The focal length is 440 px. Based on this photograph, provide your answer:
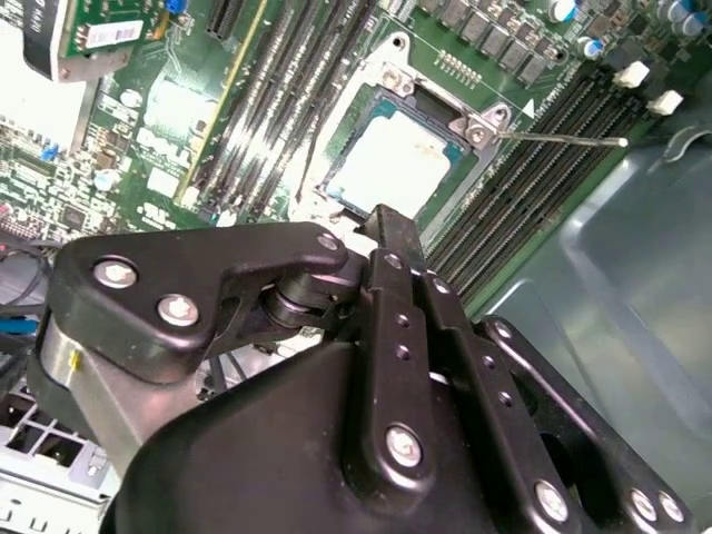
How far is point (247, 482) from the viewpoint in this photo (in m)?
0.057

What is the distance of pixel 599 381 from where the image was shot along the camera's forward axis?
16.8cm

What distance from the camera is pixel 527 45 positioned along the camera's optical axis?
0.186 m

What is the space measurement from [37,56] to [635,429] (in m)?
0.224

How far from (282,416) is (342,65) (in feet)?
0.544

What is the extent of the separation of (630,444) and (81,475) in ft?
0.845

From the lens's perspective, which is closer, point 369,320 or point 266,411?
point 266,411

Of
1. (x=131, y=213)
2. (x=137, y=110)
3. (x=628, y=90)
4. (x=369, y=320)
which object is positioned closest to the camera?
(x=369, y=320)

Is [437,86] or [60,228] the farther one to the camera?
[60,228]

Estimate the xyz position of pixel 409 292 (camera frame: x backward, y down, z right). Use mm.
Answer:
(-115, 7, 14)

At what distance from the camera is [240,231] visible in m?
0.103

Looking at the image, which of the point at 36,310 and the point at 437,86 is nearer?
the point at 437,86

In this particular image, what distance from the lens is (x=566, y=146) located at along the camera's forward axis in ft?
0.676

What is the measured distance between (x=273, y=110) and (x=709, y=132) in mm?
183

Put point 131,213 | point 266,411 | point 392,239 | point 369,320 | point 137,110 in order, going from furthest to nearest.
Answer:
point 131,213 → point 137,110 → point 392,239 → point 369,320 → point 266,411

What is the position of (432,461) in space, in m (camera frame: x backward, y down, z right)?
(-0.065, 0.029, 0.012)

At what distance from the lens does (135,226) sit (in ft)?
0.787

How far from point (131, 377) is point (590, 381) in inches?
6.51

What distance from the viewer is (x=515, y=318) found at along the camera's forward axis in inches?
9.04

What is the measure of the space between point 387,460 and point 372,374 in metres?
0.018

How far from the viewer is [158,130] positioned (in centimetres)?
21.1

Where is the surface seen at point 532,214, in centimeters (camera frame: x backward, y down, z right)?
(-22.4, -2.5, 9.1)

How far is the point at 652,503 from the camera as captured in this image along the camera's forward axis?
84 mm
